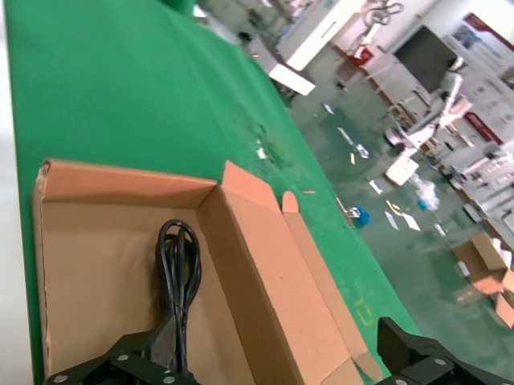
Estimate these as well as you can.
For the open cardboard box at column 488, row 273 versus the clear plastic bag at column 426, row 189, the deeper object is the clear plastic bag.
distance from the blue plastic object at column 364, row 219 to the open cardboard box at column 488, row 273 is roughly 196.3 cm
